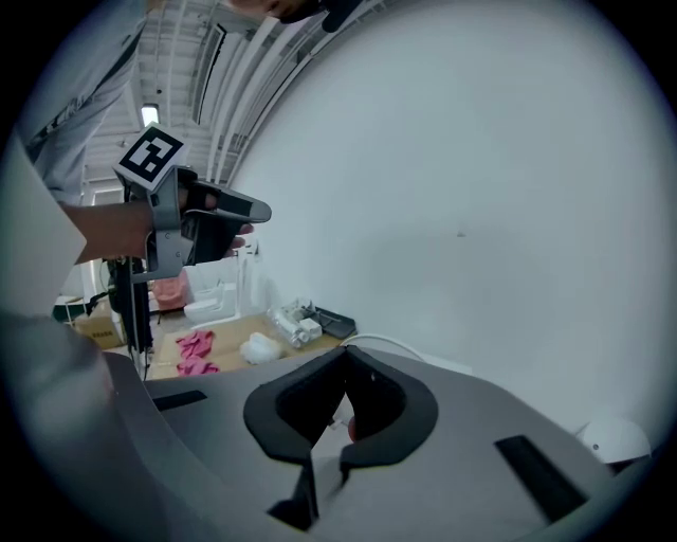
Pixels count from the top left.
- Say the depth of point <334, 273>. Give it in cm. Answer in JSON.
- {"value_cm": 66.7}
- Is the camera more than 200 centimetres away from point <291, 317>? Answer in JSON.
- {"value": false}
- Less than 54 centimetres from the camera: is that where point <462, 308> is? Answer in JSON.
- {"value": true}
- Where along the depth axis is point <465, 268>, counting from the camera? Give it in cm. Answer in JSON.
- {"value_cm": 34.3}
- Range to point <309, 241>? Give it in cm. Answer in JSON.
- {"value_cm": 76.5}
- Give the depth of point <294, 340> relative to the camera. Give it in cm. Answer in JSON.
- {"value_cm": 57.8}
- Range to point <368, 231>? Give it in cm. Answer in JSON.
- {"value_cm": 53.5}
